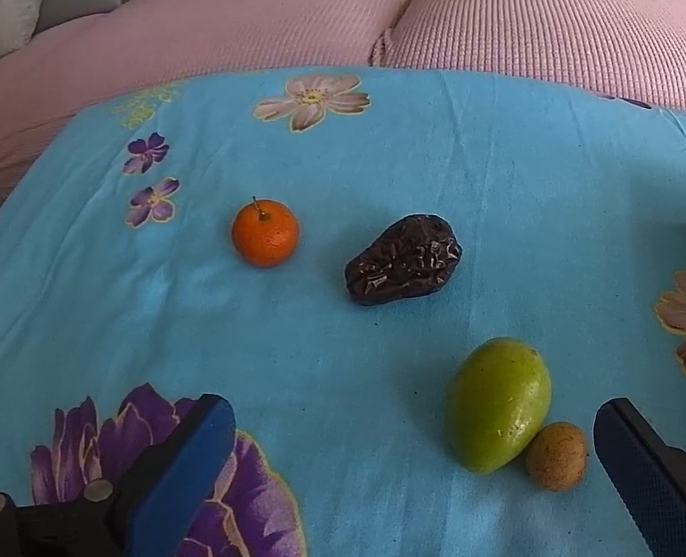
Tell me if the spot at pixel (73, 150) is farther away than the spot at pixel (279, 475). Yes.
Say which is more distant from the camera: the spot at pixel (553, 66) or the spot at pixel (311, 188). spot at pixel (553, 66)
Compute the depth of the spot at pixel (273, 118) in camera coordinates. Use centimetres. 30.2
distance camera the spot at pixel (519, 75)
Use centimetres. 33.9
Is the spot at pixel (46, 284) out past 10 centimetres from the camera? Yes.
